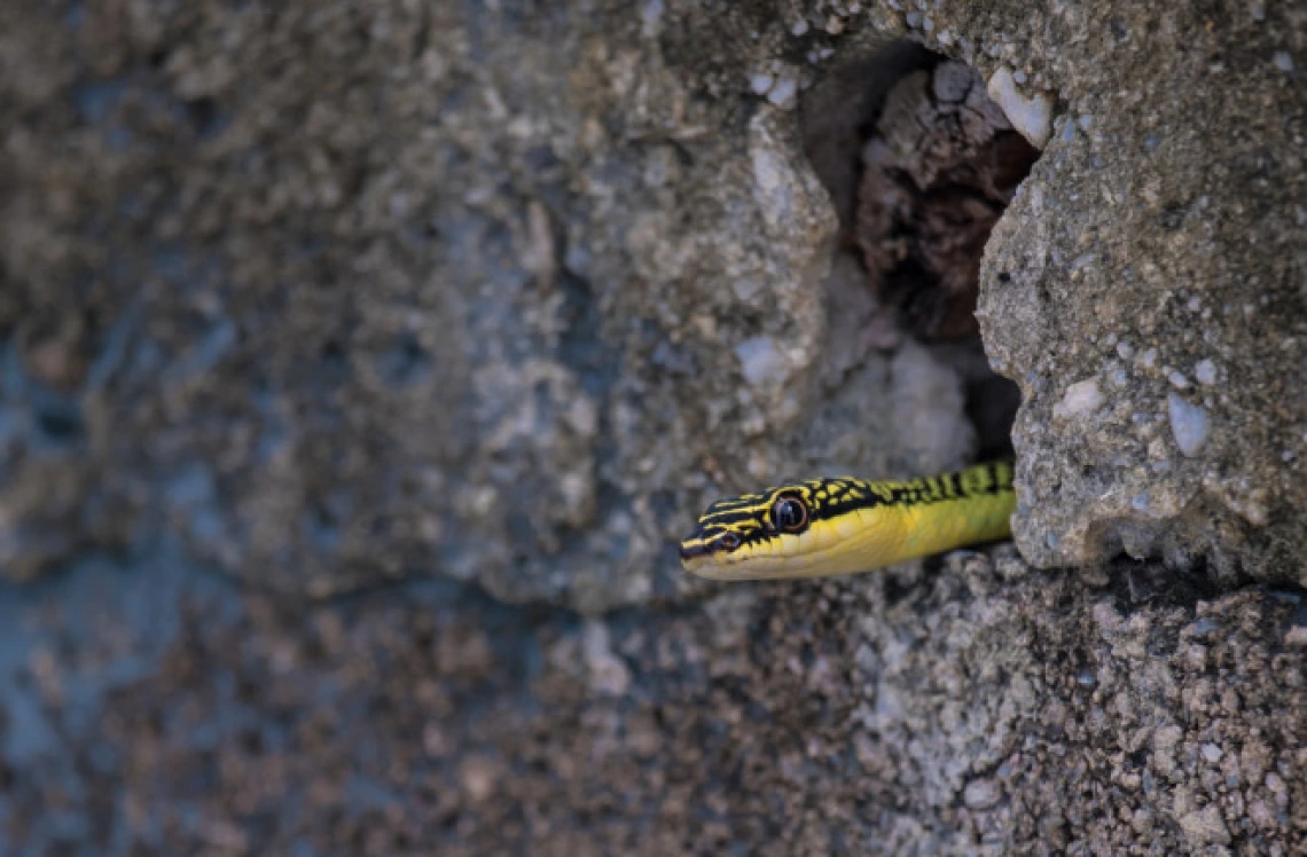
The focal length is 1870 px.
So how long's the embedded pebble at <1023, 109>?
Answer: At its longest, the embedded pebble at <1023, 109> measures roughly 11 millimetres.
need width of the embedded pebble at <1023, 109>
Answer: To fit around the embedded pebble at <1023, 109>, the fingers should spread 6 millimetres.
From this photo, how wide is the snake at <848, 524>?
Answer: From the image, the width of the snake at <848, 524> is estimated at 13 millimetres.
